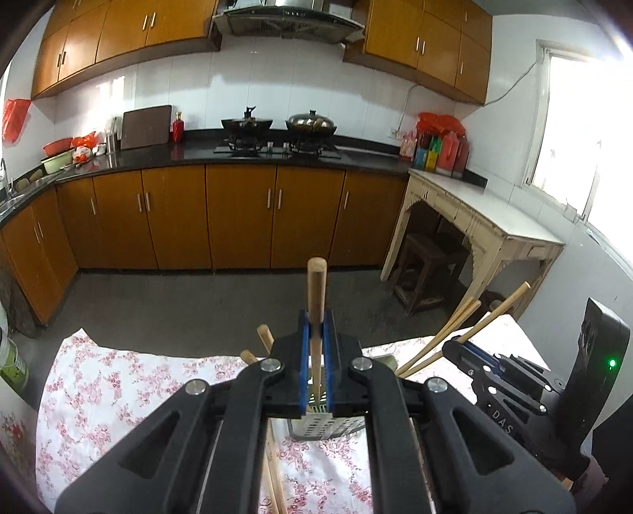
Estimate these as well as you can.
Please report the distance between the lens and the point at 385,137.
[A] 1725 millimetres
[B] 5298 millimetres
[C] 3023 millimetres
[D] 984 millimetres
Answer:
[A] 1725 millimetres
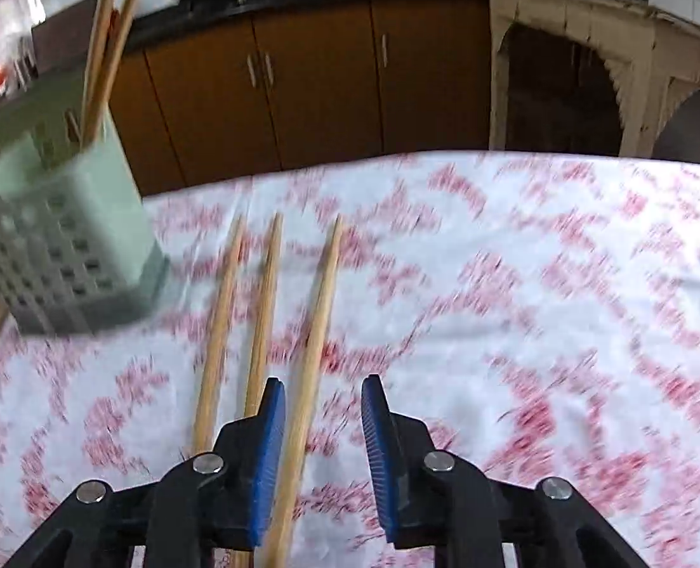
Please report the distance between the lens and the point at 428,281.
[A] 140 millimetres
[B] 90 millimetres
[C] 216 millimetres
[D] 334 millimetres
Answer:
[C] 216 millimetres
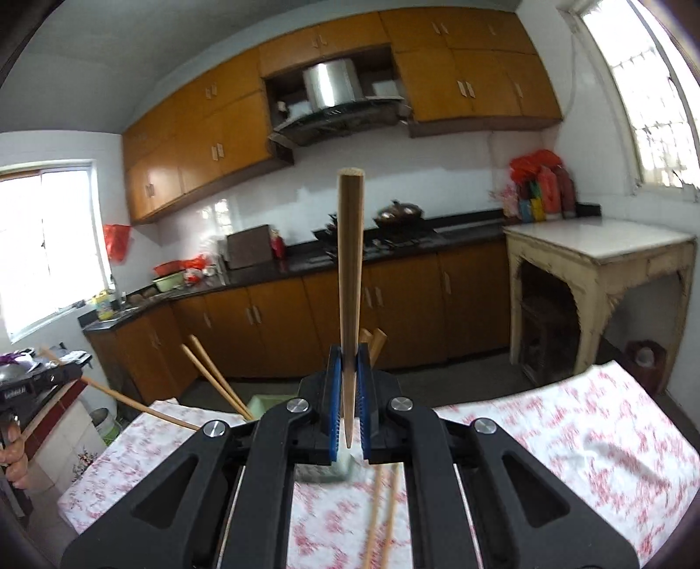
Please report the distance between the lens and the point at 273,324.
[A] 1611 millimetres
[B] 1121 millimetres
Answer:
[A] 1611 millimetres
